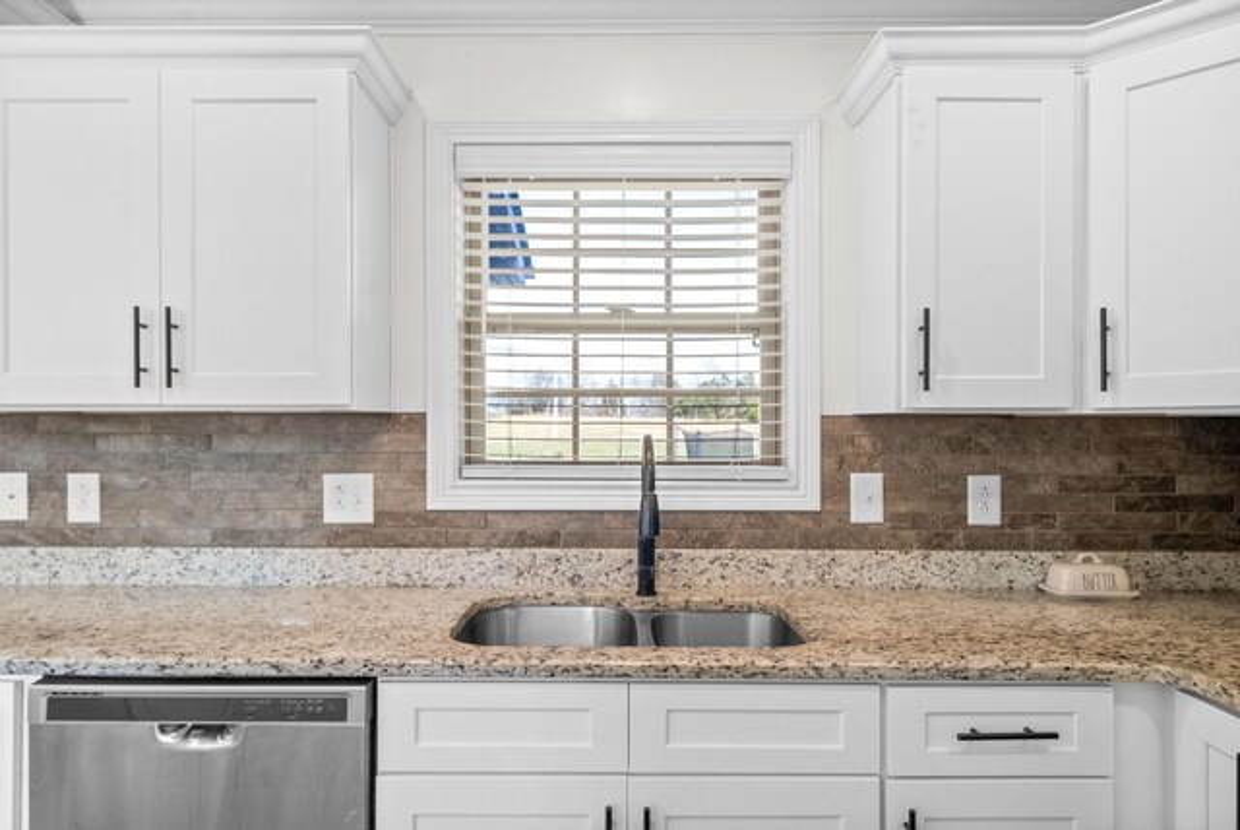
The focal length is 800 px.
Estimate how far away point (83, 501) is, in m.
2.13
